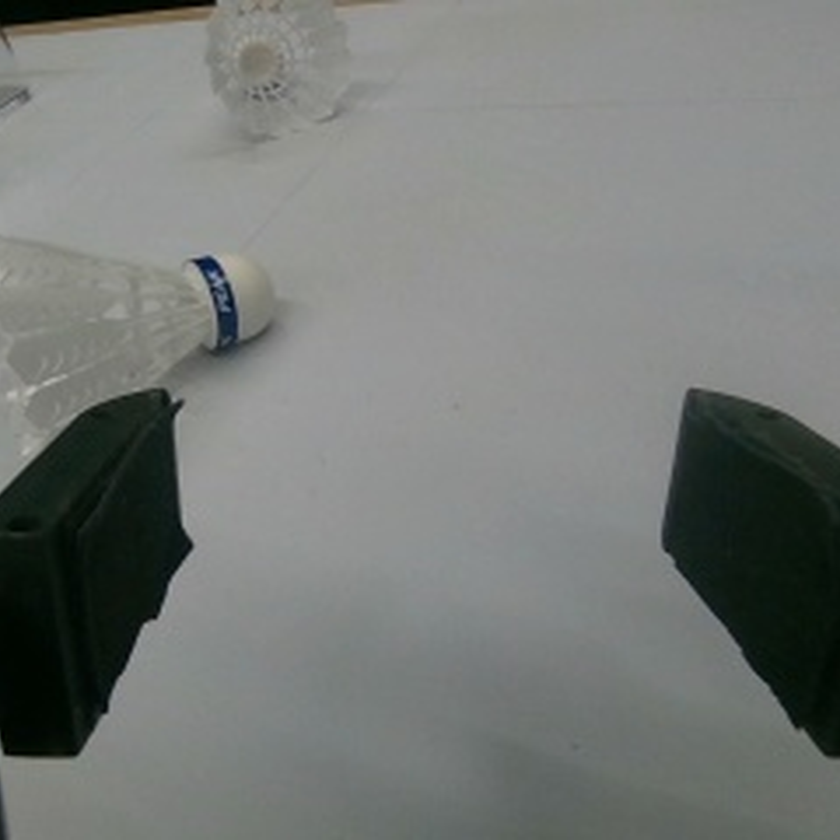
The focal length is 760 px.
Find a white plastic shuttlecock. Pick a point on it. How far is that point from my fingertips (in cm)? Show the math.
Where the fingertips would meet: at (423, 464), depth ~ 11.2 cm
White plastic shuttlecock: at (278, 40), depth ~ 33.0 cm
Ahead = object depth - fingertip depth = 33.0 - 11.2 = 21.8 cm
Right of the fingertips ~ -4.6 cm
Down from the fingertips ~ -17.2 cm
Distance = sqrt(ahead**2 + right**2 + down**2) = sqrt(21.8**2 + (-4.6)**2 + (-17.2)**2) = 28.1 cm
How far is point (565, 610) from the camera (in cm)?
14.4
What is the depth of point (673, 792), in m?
0.12
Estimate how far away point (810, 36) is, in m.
0.31
